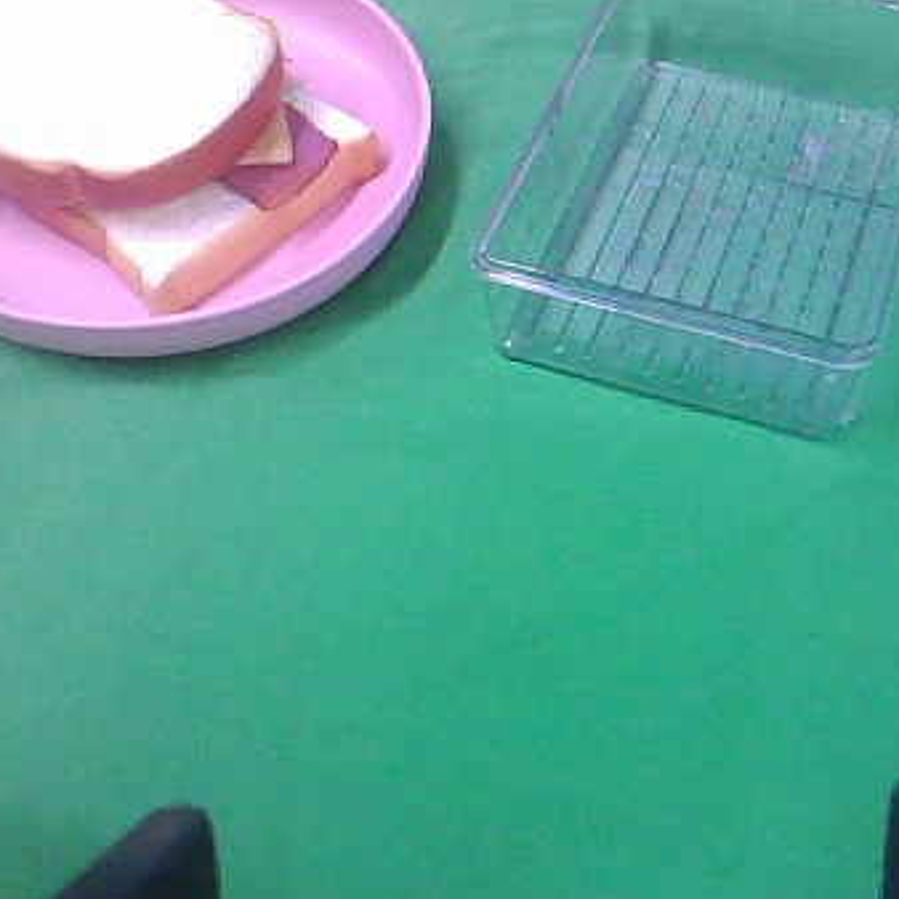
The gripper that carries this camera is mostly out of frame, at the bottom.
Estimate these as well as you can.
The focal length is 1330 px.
If the end effector should aim straight at the bread slice located at (81,78), what in-plane move is needed in cm? Tell me briefly. -> Go 14.9 cm to the left and 5.7 cm up.
How much further along its pointing direction must the tool tip go to reach the level of the bread slice located at (81,78) in cm? Tell me briefly. -> 39.8 cm or so.
